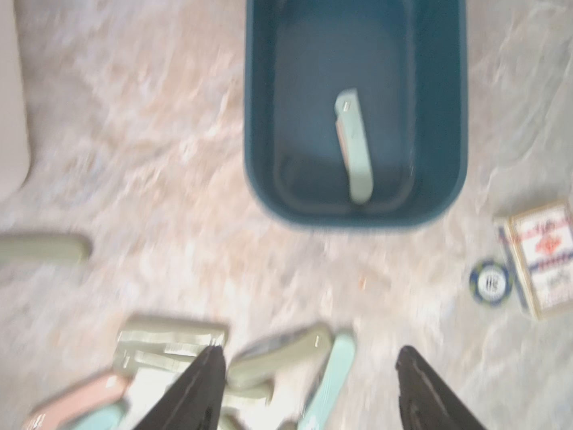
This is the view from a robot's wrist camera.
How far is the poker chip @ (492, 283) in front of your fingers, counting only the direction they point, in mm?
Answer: 138 millimeters in the pointing direction.
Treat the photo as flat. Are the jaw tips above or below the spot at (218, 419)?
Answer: In the photo, the jaw tips are above the spot at (218, 419).
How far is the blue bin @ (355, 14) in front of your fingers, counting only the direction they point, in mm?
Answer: 259 millimeters in the pointing direction.
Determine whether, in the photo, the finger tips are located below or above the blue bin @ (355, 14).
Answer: In the photo, the finger tips are below the blue bin @ (355, 14).
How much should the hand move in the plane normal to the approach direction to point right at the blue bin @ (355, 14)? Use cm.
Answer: Shift 4.5 centimeters right and 12.2 centimeters up.
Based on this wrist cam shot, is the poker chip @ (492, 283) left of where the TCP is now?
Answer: nope
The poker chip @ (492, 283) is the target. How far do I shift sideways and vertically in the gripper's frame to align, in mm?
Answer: It's 175 millimeters right and 94 millimeters down.
